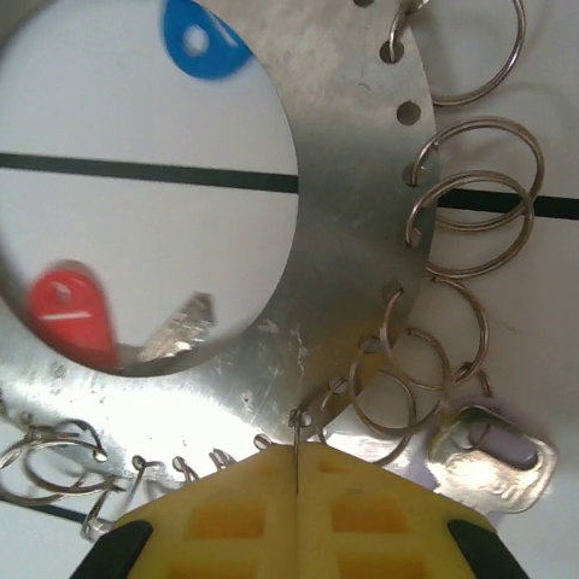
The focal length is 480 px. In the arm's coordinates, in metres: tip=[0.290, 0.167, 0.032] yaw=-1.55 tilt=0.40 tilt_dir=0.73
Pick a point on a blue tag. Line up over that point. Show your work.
Blue tag: at (227, 53)
Going straight down, the gripper lands at: (315, 434)
Gap right in the picture ≈ -0.017 m
Gap up in the picture ≈ 0.083 m
Picture right, in the arm's axes = (cos(yaw), sin(yaw)) = (cos(-1.55), sin(-1.55)) = (0.021, -1.000)
Picture up, in the arm's axes = (-sin(yaw), cos(yaw)) = (1.000, 0.021)
Move = gap right × picture right + gap up × picture up = -0.017 × (0.021, -1.000) + 0.083 × (1.000, 0.021) = (0.083, 0.019) m
New position = tip + move = (0.290, 0.167) + (0.083, 0.019) = (0.373, 0.186) m
Length of the move = √(0.083² + 0.019²) = 0.085 m
Lined up before moving (within 0.02 m)? 0.085 ≥ 0.02, so no
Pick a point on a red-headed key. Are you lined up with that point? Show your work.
Red-headed key: at (65, 302)
Going straight down, the gripper lands at: (315, 434)
Gap right in the picture ≈ -0.065 m
Gap up in the picture ≈ 0.029 m
Picture right, in the arm's axes = (cos(yaw), sin(yaw)) = (cos(-1.55), sin(-1.55)) = (0.021, -1.000)
Picture up, in the arm's axes = (-sin(yaw), cos(yaw)) = (1.000, 0.021)
Move = gap right × picture right + gap up × picture up = -0.065 × (0.021, -1.000) + 0.029 × (1.000, 0.021) = (0.028, 0.066) m
New position = tip + move = (0.290, 0.167) + (0.028, 0.066) = (0.318, 0.233) m
Length of the move = √(0.028² + 0.066²) = 0.072 m
Lined up (within 0.02 m)? 0.072 ≥ 0.02, so no
